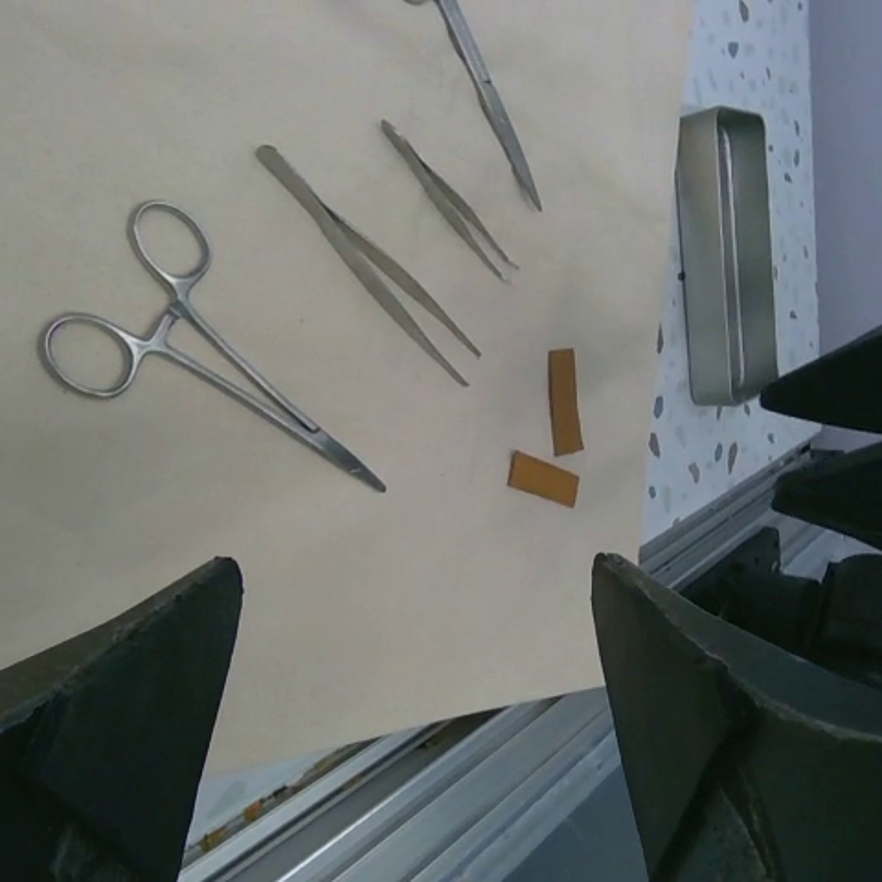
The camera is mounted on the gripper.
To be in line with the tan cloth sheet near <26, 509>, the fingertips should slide 117 millimeters to the left.
